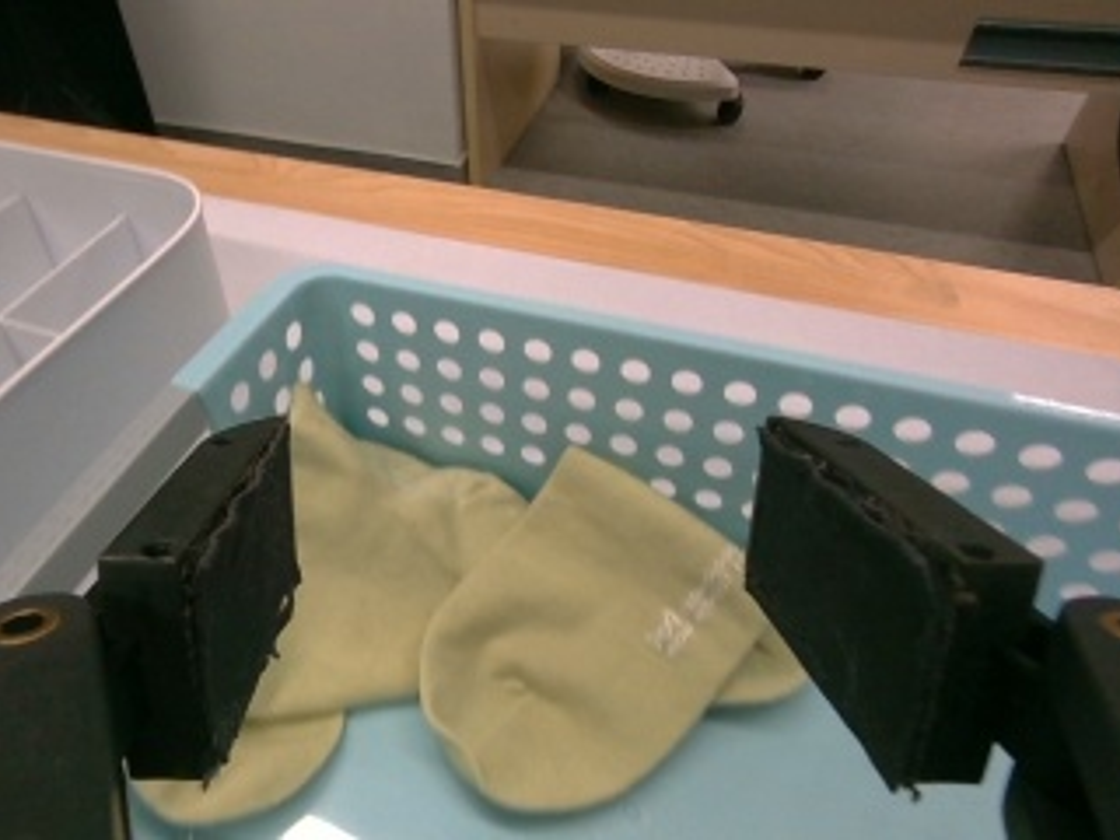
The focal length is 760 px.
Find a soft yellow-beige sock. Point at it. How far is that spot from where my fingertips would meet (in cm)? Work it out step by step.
Where the fingertips would meet: at (516, 465), depth ≈ 11.2 cm
Soft yellow-beige sock: at (596, 635), depth ≈ 22.6 cm
Forward = object depth - fingertip depth = 22.6 - 11.2 = 11.4 cm
Right of the fingertips ≈ 3.3 cm
Down from the fingertips ≈ 5.7 cm
Straight-line distance = sqrt(forward^2 + right^2 + down^2) = sqrt(11.4^2 + 3.3^2 + 5.7^2) = 13.2 cm
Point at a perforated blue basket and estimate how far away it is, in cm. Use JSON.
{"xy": [488, 379], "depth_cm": 24.8}
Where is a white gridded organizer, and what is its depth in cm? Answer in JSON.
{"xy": [12, 344], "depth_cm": 28.8}
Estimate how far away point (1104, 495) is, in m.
0.19
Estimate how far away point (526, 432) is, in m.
0.26
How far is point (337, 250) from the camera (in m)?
0.40
